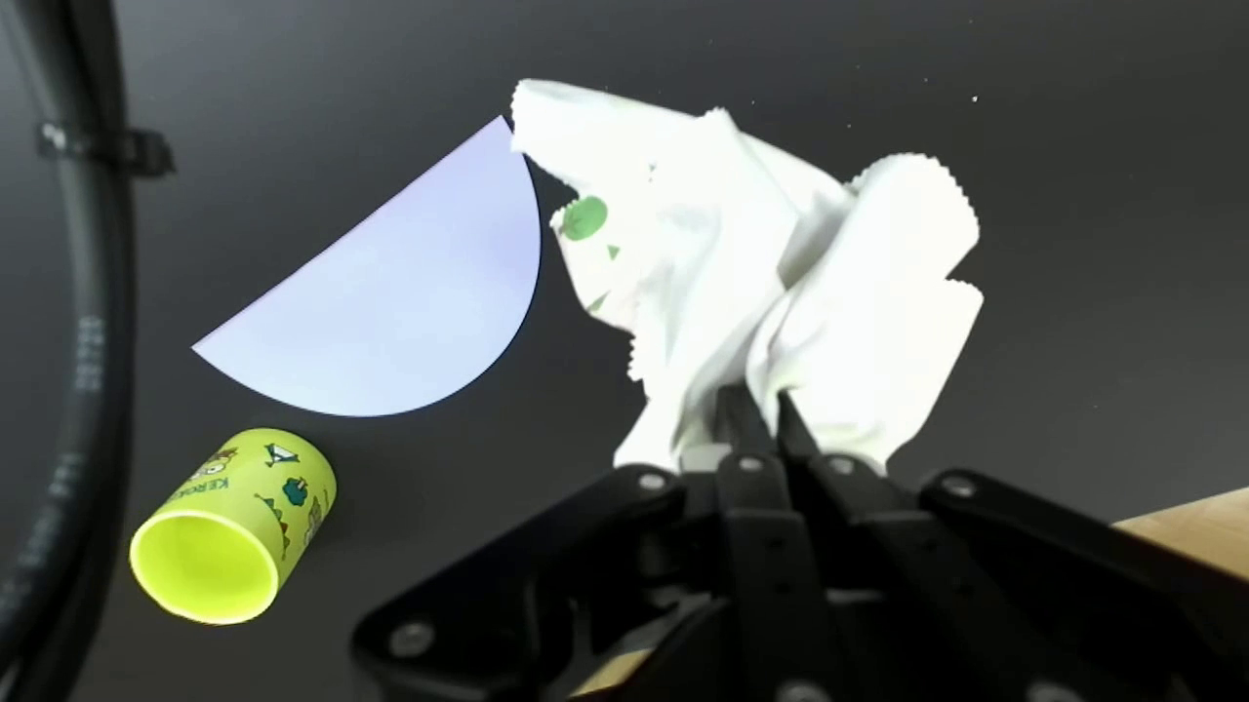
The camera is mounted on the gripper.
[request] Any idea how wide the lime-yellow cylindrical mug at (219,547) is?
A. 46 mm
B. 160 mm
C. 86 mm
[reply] C. 86 mm
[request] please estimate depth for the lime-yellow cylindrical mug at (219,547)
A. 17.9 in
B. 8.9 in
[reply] A. 17.9 in
